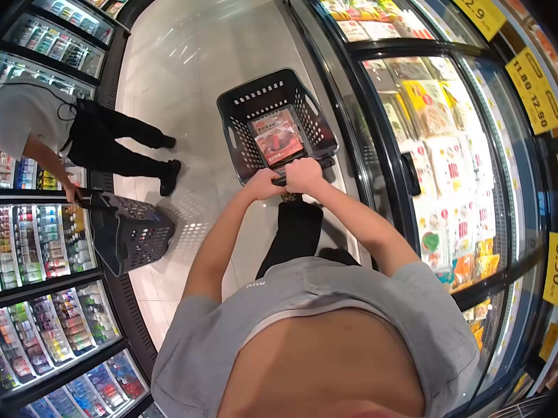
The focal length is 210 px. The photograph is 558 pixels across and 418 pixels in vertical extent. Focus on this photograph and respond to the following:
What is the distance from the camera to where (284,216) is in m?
1.071

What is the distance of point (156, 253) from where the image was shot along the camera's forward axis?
128.8cm

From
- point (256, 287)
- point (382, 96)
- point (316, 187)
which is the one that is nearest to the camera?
point (256, 287)

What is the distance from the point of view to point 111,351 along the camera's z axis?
0.976 metres

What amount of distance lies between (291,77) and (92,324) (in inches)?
86.51

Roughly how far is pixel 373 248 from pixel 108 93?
2.263 m

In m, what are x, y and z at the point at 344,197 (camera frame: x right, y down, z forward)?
(0.133, -0.023, 0.424)

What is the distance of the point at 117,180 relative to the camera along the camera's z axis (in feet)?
4.692

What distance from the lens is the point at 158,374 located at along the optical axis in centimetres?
14.4

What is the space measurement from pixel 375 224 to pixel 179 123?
4.844 ft

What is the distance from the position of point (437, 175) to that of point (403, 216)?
1.078 ft

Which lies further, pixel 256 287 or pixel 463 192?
pixel 463 192

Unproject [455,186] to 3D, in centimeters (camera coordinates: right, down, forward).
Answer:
(65.2, -9.0, 58.6)

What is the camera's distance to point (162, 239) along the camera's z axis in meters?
1.265

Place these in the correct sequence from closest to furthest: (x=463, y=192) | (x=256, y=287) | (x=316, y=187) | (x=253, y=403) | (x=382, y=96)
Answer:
(x=253, y=403), (x=256, y=287), (x=316, y=187), (x=463, y=192), (x=382, y=96)

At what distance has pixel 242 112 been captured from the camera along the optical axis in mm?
1061

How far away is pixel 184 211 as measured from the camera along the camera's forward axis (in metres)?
1.414

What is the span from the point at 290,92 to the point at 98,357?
220.8 centimetres

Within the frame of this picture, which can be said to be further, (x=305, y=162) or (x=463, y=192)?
(x=463, y=192)

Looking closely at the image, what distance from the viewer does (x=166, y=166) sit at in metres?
1.372

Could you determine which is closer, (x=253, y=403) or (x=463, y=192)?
(x=253, y=403)

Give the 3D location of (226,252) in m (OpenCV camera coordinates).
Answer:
(-0.105, 0.085, 0.411)

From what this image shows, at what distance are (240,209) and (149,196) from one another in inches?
53.36
